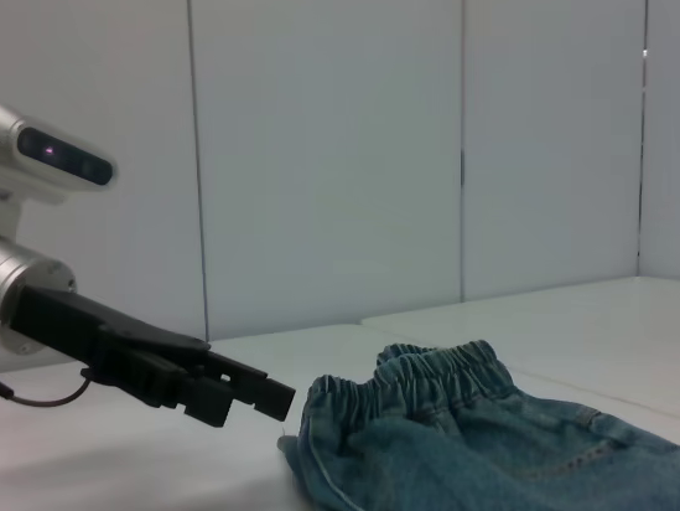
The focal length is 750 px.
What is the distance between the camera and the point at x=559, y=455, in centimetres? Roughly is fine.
Roughly 48 centimetres
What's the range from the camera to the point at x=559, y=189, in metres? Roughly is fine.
Roughly 1.12 metres
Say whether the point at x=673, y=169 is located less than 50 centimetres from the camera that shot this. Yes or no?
No
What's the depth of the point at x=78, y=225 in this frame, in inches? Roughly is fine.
Roughly 31 inches
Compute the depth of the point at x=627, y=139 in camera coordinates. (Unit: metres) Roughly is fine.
Roughly 1.19 metres
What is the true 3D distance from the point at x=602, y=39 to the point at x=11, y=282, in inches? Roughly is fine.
Roughly 38 inches
